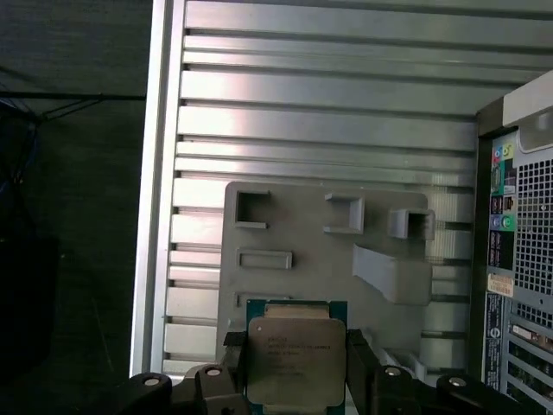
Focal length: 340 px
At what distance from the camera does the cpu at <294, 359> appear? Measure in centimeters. 14.9cm.
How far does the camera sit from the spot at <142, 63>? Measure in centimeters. 124.9cm.
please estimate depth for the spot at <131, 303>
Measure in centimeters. 121.4cm.
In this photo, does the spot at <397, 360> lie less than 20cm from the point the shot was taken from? No.
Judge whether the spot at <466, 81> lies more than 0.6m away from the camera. No.
